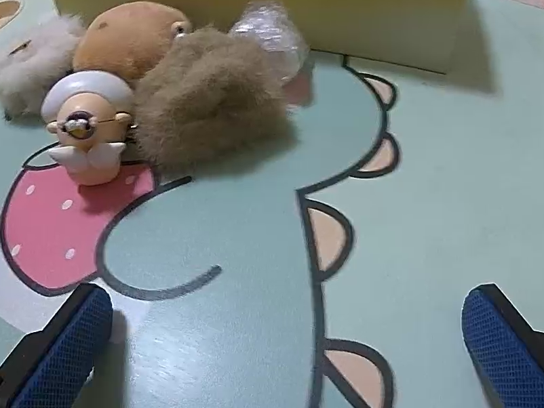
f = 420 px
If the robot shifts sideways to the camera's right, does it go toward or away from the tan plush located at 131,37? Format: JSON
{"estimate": "away from"}
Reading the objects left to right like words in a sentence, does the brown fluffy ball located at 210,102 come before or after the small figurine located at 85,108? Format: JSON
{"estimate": "after"}
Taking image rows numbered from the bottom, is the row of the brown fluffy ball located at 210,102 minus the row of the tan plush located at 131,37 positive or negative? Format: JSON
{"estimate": "negative"}
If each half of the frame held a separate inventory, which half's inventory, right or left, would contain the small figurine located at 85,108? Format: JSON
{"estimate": "left"}
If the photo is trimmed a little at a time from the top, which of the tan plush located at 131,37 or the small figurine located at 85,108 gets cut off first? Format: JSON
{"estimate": "the tan plush"}
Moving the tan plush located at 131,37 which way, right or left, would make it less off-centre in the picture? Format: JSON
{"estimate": "right"}
